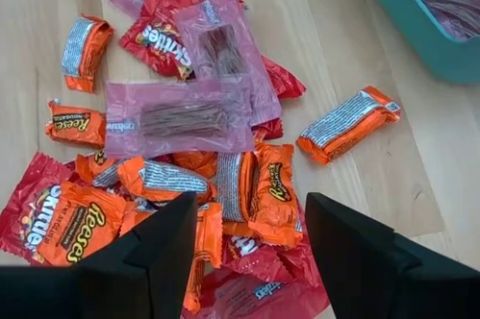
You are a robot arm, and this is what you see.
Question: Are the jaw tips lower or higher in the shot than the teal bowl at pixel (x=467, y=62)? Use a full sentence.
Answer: The jaw tips are lower in the shot.

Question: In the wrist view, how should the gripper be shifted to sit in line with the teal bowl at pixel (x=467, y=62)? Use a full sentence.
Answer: Aligning the claw with the teal bowl in the end effector's frame takes 0.147m to the right and 0.038m up.

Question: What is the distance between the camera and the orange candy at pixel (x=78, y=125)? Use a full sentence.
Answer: The orange candy at pixel (x=78, y=125) is at a depth of 0.255m.

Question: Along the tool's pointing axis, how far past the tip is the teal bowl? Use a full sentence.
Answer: Only counting the approach direction, the teal bowl is forward of the fingertip plane by 0.112m.

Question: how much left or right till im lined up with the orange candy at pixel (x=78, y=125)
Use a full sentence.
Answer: Laterally, the orange candy at pixel (x=78, y=125) lies away from the gripper tips by 0.131m to the left.

